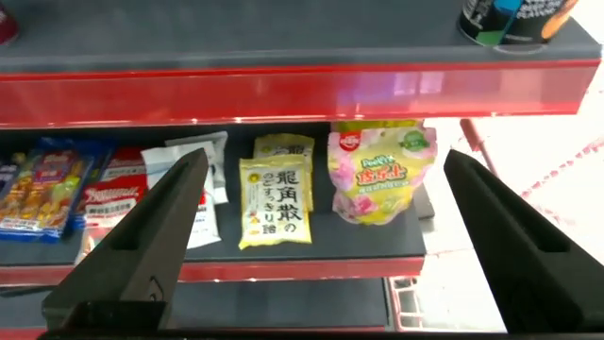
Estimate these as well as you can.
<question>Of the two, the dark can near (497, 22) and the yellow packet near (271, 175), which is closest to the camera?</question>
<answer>The dark can.</answer>
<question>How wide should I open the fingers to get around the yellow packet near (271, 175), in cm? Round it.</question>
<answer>12 centimeters.</answer>
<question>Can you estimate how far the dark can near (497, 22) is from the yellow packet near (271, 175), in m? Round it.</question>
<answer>0.46 meters.</answer>
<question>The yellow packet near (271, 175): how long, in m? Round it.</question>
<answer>0.17 meters.</answer>
